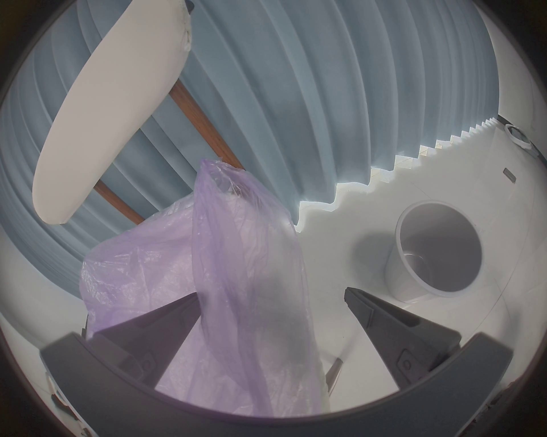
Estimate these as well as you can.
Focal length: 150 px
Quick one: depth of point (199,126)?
8.0 in
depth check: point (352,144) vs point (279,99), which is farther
Point (352,144)
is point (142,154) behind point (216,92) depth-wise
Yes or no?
Yes
